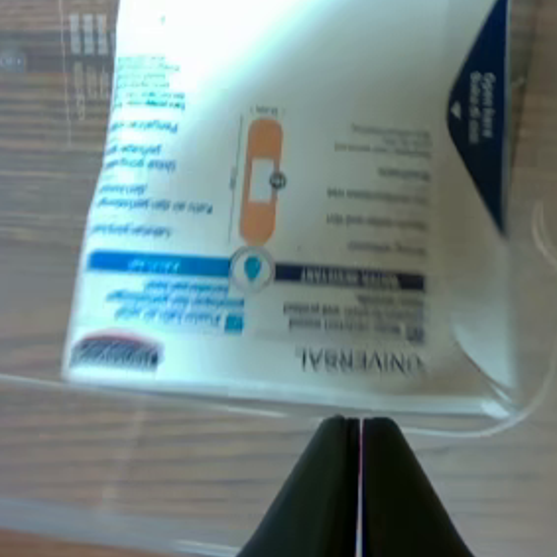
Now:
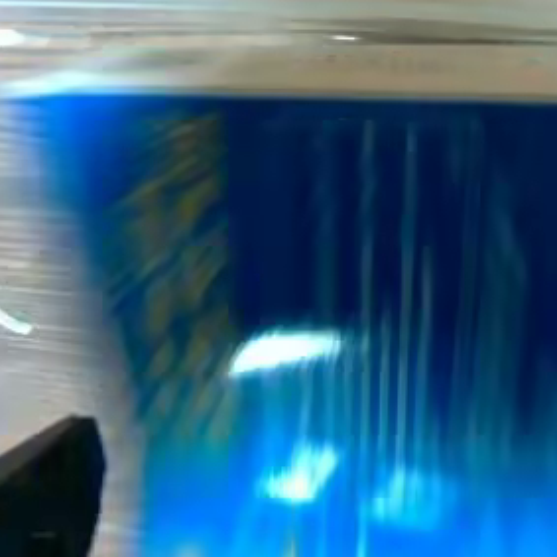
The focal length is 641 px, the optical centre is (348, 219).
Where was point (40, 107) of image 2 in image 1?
out of view
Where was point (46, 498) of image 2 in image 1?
on the gripper
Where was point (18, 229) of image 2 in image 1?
out of view
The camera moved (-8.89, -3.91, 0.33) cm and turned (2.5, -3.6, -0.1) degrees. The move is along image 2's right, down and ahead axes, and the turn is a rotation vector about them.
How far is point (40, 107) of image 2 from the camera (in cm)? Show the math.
Same point in image 1: out of view, so can't triangulate
Depth by eye ~ 20.2 cm
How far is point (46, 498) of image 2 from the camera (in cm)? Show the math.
Same point in image 1: it moves with the camera, so can't triangulate
Depth by eye ~ 7.9 cm
